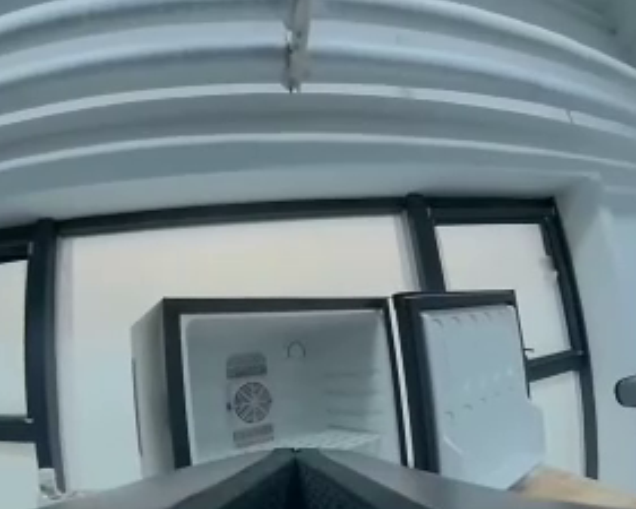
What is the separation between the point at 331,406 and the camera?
70.6cm

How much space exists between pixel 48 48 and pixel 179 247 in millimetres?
874

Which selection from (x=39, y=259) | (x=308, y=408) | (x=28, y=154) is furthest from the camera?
(x=39, y=259)

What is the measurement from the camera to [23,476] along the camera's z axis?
0.910 meters

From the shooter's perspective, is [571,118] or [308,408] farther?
[571,118]

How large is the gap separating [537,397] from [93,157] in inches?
88.17

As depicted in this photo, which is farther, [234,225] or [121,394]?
[234,225]

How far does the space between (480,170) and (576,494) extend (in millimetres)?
1257

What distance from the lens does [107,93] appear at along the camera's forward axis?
36.16 inches

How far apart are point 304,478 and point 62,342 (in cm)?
151.6

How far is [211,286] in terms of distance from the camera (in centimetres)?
135.1

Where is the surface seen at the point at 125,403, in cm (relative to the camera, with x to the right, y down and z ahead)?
(-75.4, 58.4, 114.4)

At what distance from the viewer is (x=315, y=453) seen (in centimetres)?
9.8

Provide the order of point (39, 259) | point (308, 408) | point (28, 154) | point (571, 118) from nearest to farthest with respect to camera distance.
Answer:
point (308, 408), point (28, 154), point (39, 259), point (571, 118)

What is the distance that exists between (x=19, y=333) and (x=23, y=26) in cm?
116.5

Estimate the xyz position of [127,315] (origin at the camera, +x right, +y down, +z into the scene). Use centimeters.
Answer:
(-77.0, 24.1, 124.7)

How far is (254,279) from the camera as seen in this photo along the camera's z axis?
4.579ft

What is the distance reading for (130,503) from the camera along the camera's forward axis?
2.52 inches

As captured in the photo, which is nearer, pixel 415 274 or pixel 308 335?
pixel 308 335

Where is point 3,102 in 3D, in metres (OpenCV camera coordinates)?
(-1.003, -0.523, 0.813)

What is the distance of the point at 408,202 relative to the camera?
62.19 inches

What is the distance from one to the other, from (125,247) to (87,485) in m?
1.011

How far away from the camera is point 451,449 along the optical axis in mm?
533
